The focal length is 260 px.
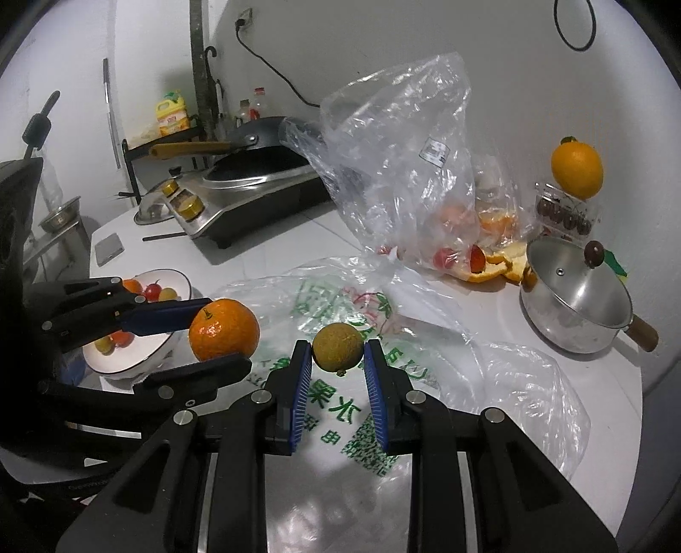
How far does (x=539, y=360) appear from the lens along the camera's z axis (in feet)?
0.416

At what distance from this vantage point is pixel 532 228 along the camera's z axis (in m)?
0.310

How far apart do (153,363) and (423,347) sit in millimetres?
255

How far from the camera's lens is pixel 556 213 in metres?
0.304

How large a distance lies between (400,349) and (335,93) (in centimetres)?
27.5

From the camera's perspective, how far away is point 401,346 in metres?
0.221

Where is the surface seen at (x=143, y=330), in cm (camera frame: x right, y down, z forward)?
(-10.9, 3.0, 11.7)

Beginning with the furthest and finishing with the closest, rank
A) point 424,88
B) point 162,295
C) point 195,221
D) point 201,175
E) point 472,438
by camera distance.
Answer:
point 201,175, point 195,221, point 162,295, point 424,88, point 472,438

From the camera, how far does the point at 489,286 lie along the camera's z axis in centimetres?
29.8

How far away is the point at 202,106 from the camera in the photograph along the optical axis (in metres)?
0.877

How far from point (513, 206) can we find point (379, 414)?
375mm

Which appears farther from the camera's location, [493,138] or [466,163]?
[493,138]

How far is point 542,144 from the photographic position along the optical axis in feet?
1.096

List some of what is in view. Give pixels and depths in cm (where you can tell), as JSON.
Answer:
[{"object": "small yellow-green fruit", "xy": [337, 347], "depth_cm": 11.7}, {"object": "lidded steel pot", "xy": [575, 311]}, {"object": "white plate", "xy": [141, 357]}, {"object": "pan", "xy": [270, 132], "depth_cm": 48.9}, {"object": "large orange", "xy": [577, 170]}, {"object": "clear bag", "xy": [404, 170]}]

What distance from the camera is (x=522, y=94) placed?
306 mm

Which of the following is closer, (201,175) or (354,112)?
(354,112)

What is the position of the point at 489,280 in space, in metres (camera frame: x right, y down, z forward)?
(0.203, 0.004, 0.306)

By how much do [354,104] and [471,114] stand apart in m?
0.321
